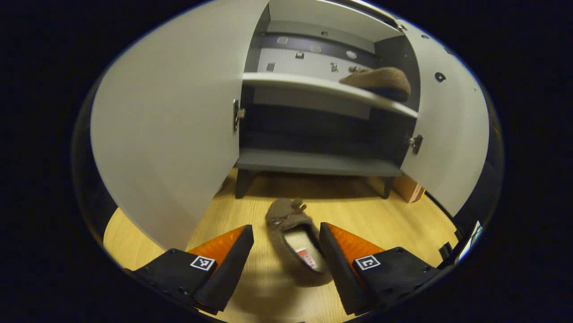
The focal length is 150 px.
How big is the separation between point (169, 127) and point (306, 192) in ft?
1.194

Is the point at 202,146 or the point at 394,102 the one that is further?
the point at 394,102

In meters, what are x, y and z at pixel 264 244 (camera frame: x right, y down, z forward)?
(-0.041, 0.175, 0.231)

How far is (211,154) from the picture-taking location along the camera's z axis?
16.8cm

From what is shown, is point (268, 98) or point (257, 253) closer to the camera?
point (257, 253)

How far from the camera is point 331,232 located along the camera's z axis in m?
0.120

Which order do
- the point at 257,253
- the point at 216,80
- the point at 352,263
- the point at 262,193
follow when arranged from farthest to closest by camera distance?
the point at 262,193
the point at 257,253
the point at 216,80
the point at 352,263

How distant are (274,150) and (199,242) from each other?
1.003 feet

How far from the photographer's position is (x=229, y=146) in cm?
24.1

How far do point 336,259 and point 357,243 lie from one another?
0.027 meters

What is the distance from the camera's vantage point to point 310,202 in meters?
0.353

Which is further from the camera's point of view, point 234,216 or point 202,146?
point 234,216

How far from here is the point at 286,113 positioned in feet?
1.609

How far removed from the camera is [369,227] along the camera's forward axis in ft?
0.913

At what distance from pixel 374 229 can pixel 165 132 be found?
42.2 cm

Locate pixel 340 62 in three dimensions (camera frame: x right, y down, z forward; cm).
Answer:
(23.3, -49.1, 42.9)

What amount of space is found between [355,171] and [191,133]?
1.101ft

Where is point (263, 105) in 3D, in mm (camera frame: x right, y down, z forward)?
(-79, -234, 468)

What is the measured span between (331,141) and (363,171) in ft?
0.690

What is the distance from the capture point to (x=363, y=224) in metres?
0.289

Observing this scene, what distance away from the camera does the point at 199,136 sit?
0.132 m

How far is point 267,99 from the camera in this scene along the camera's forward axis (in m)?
0.455

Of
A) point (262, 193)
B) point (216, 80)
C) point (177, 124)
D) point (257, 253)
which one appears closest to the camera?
point (177, 124)
